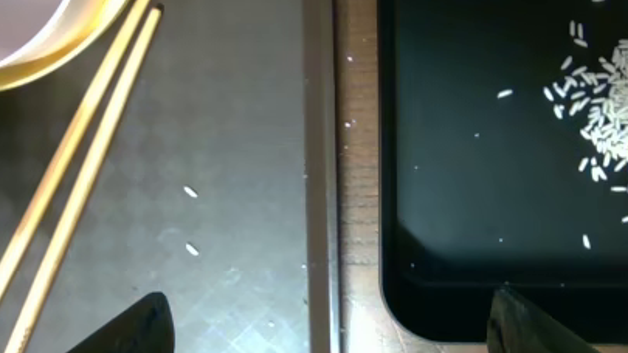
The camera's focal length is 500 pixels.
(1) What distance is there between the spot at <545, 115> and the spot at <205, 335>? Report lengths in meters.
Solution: approximately 0.191 m
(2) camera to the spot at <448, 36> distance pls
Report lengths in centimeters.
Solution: approximately 22.3 cm
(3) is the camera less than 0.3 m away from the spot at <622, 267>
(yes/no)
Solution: yes
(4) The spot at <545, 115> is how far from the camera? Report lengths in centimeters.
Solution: approximately 22.4 cm
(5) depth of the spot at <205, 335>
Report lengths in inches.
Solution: approximately 9.9 in
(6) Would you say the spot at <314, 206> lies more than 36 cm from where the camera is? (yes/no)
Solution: no
